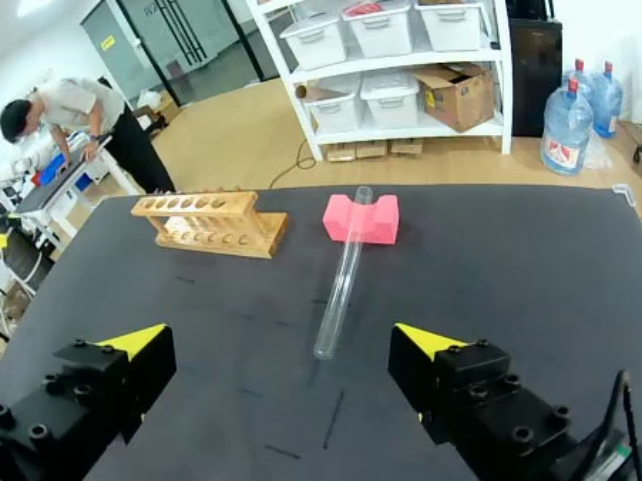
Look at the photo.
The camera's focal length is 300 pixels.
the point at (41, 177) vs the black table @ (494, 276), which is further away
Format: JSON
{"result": "point at (41, 177)"}

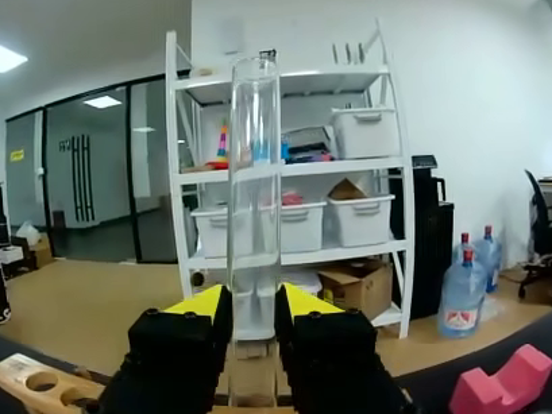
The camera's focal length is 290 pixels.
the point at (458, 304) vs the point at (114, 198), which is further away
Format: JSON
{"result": "point at (114, 198)"}

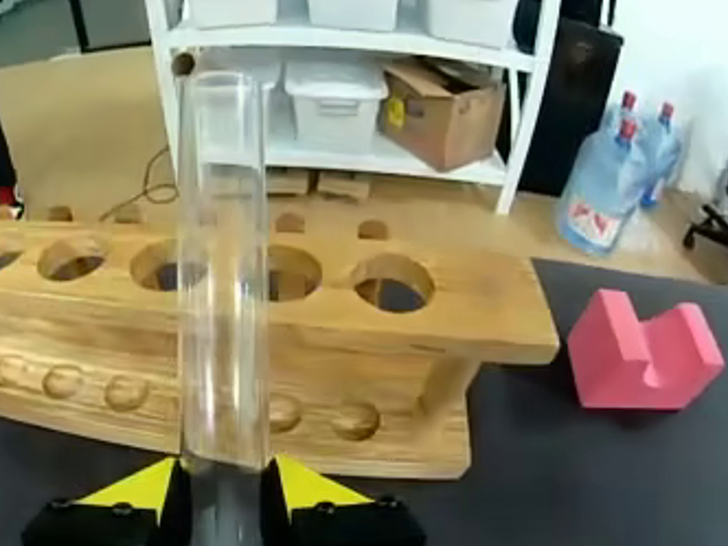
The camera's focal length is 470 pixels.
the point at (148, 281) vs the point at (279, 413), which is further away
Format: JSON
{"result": "point at (279, 413)"}

